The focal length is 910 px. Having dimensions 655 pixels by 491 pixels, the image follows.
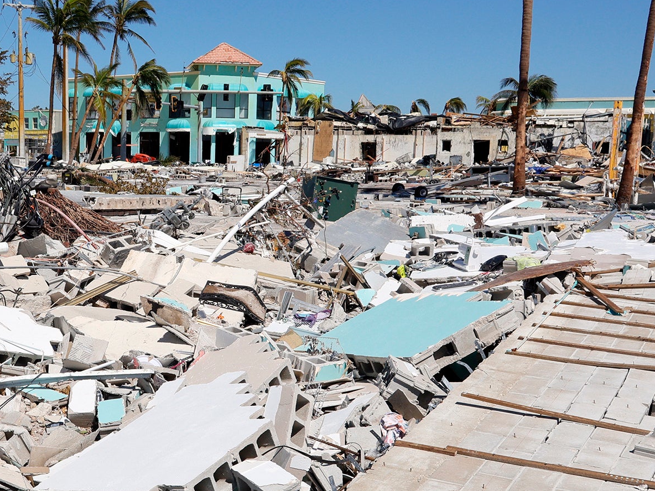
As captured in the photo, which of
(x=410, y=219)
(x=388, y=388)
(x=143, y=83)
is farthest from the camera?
(x=143, y=83)

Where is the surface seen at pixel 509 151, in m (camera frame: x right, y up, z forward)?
(8.15, 4.26, 45.11)

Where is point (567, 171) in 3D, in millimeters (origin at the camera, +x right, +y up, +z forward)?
(7245, 2217, 30431)

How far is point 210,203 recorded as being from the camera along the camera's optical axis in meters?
20.5

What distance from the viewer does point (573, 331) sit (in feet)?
33.5

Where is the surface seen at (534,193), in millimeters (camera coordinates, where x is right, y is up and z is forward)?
(5105, 1250, 24776)

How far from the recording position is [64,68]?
1469 inches

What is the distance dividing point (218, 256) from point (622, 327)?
17.6 ft

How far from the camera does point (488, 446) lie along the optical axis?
265 inches

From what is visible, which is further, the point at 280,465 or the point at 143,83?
the point at 143,83

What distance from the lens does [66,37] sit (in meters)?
36.6

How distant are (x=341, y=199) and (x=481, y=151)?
2830 cm

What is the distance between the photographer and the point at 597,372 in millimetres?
8695

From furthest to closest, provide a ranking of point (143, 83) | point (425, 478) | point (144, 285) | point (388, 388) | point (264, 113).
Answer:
point (264, 113), point (143, 83), point (144, 285), point (388, 388), point (425, 478)

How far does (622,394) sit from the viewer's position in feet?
26.2

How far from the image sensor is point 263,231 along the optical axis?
15.7 m

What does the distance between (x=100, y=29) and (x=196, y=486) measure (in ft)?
113

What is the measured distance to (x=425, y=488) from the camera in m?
5.96

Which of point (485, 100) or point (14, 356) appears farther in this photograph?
point (485, 100)

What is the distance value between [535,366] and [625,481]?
2.91 metres

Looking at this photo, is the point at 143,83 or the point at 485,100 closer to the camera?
the point at 143,83

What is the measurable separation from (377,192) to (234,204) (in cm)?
654

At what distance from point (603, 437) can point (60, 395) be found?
174 inches
